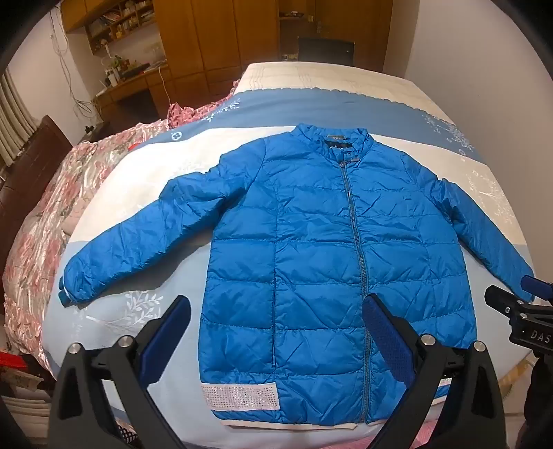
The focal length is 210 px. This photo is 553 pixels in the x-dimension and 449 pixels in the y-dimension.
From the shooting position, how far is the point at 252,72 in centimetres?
77.4

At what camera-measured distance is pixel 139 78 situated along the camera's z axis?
1491 millimetres

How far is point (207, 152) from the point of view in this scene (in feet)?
1.517

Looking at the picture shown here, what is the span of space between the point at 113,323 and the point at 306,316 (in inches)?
13.17

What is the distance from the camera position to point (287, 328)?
255 millimetres

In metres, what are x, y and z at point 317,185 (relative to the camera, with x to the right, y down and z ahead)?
(0.077, -0.092, 0.385)

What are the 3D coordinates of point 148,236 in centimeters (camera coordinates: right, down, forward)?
(-22.8, 0.3, 32.9)

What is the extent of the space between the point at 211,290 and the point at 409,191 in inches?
16.49

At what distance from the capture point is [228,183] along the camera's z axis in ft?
1.216

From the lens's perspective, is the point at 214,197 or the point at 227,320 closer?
the point at 227,320

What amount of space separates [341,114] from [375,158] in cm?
22.0

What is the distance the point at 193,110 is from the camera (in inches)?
41.75

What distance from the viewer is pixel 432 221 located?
33.2cm

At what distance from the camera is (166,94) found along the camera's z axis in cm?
173.3

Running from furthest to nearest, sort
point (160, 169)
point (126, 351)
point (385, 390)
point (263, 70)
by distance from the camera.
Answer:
point (263, 70), point (160, 169), point (385, 390), point (126, 351)

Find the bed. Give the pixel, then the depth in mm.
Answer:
(345,103), 582 mm

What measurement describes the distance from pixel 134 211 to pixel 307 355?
0.432m

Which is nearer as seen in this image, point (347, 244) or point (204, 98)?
point (347, 244)
